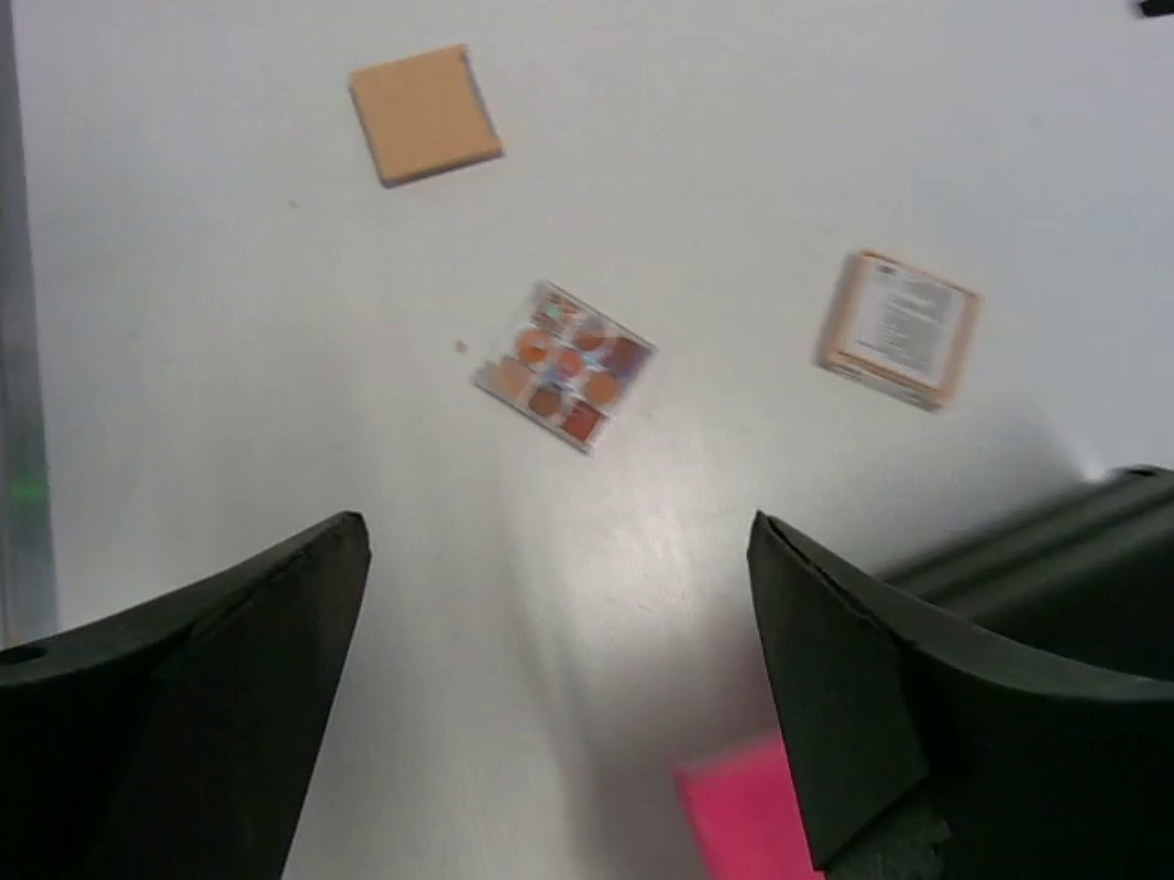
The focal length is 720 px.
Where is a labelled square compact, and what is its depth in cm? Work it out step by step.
Position in the image: (899, 327)
Opposite edges: (832, 303), (963, 355)
Apparent size = √((963 - 832)² + (355 - 303)²) = 141 px
Real size ≈ 7.5 cm
Depth = focal length · real size / apparent size = 720 · 7.5 / 141 = 38.3 cm
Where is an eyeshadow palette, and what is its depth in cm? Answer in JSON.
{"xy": [564, 365], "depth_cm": 37.5}
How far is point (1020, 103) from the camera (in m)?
0.425
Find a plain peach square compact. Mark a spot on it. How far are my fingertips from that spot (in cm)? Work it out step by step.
Where the fingertips would meet: at (557, 531), depth ≈ 14.9 cm
Plain peach square compact: at (426, 114), depth ≈ 38.9 cm
Forward = object depth - fingertip depth = 38.9 - 14.9 = 24.0 cm
Right of the fingertips ≈ -8.2 cm
Down from the fingertips ≈ -20.0 cm
Straight-line distance = √(forward² + right² + down²) = √(24.0² + (-8.2)² + (-20.0)²) = 32.3 cm
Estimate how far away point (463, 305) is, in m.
0.377
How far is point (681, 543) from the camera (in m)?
0.362
